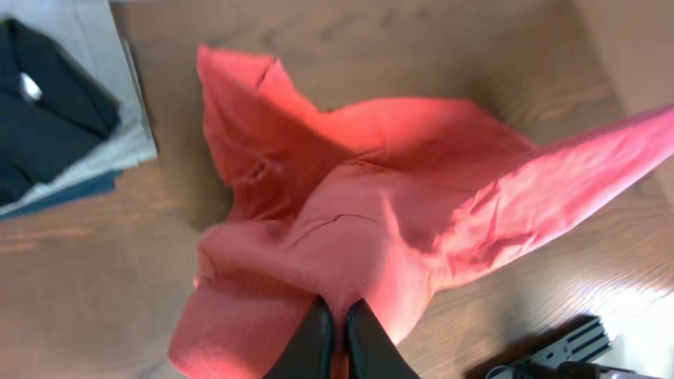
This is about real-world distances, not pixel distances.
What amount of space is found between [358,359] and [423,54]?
69.2 cm

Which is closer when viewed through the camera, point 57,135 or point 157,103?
point 57,135

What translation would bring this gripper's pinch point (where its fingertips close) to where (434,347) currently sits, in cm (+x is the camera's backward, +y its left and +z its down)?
(-44.7, -15.3, 21.8)

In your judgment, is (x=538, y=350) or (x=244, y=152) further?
(x=538, y=350)

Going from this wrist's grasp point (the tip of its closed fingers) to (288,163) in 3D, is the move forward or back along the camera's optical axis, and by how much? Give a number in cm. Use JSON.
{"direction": "forward", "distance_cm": 43.5}

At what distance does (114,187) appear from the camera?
465 millimetres

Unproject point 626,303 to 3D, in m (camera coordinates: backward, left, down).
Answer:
(-0.669, -0.567, 0.225)

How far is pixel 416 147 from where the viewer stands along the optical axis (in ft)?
1.957

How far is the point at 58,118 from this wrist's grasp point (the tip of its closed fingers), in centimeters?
45.1

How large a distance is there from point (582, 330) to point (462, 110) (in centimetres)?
45.3

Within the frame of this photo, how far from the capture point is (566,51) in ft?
2.573

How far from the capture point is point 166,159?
19.48 inches

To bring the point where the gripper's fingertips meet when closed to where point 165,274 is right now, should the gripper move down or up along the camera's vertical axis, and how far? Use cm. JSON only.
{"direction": "down", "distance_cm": 8.1}

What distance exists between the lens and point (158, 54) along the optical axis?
524 mm

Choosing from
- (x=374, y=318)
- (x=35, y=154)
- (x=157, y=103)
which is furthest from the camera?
(x=157, y=103)

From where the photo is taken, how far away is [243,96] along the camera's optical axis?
0.534 m

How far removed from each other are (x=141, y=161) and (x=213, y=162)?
3.81 inches

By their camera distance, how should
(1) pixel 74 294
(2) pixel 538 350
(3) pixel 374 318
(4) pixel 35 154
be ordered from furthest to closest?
(2) pixel 538 350
(1) pixel 74 294
(4) pixel 35 154
(3) pixel 374 318

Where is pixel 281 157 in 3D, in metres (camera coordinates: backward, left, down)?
(-0.531, 0.089, -0.051)

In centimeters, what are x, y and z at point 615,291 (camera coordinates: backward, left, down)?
(-66.9, -54.6, 20.0)

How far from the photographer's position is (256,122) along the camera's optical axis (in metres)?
0.532

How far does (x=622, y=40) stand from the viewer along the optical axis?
775mm

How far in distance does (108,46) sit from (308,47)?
0.298 m

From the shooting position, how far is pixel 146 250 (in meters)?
0.462

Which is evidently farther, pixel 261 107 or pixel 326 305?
pixel 261 107

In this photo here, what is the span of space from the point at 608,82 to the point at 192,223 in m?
0.951

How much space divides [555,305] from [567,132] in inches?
14.36
